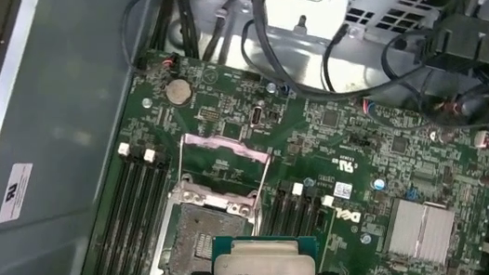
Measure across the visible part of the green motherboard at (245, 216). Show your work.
Real size ~ 30.1 cm
Edge pixels: (104, 185), (477, 268)
Size in pixels = sqrt((477 - 104)**2 + (268 - 185)**2) = 382 px
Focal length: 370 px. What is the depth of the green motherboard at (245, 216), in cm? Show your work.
Distance = focal length * real size / size in pixels = 370 * 30.1 / 382 = 29.2 cm
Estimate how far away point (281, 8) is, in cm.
21.7
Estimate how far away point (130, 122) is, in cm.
29.8
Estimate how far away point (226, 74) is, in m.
0.299
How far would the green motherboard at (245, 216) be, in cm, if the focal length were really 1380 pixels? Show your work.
Distance = focal length * real size / size in pixels = 1380 * 30.1 / 382 = 108.7 cm
